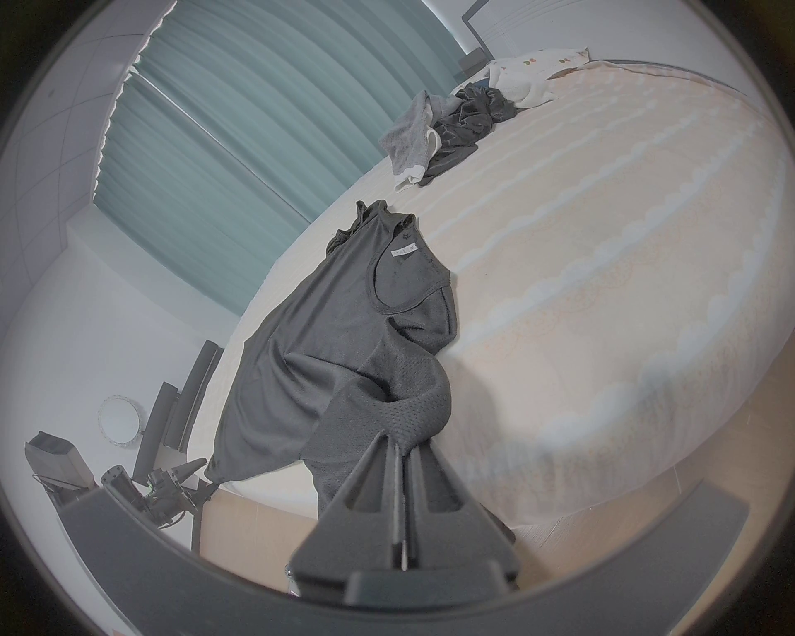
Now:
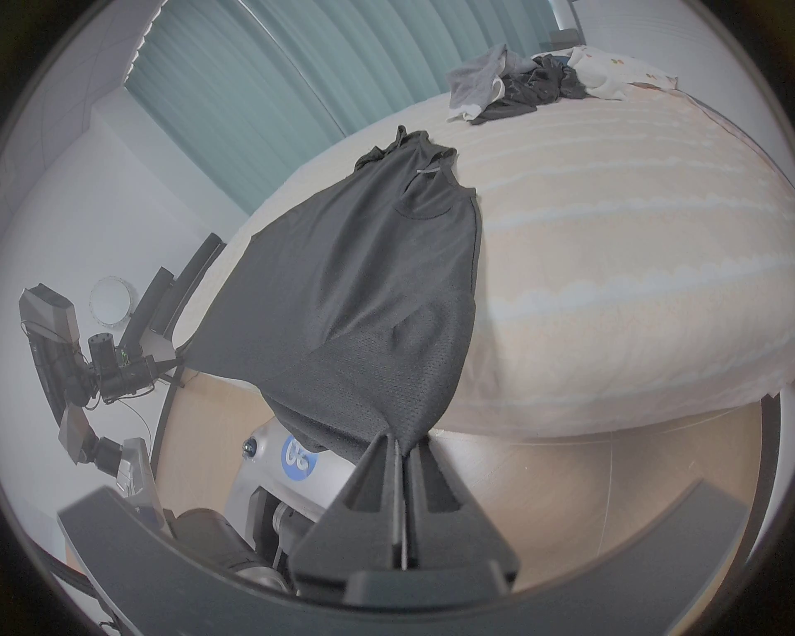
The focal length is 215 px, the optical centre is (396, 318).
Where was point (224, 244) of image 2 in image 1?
[221, 349]
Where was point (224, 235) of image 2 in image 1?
[219, 341]
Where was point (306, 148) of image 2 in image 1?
[276, 241]
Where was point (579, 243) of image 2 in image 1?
[595, 325]
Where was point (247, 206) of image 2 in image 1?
[235, 308]
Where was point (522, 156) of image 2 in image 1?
[486, 211]
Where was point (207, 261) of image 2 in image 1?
[208, 368]
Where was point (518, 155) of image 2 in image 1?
[481, 212]
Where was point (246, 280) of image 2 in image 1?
[244, 408]
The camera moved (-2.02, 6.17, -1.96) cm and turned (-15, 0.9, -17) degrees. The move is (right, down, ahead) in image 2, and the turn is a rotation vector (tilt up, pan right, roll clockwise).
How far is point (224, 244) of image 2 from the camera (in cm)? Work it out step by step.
Match in image 1: (221, 349)
Lens distortion: too large to triangulate
Estimated depth ≈ 191.9 cm
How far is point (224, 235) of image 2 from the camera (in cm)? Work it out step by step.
Match in image 1: (219, 341)
Lens distortion: too large to triangulate
Estimated depth ≈ 193.8 cm
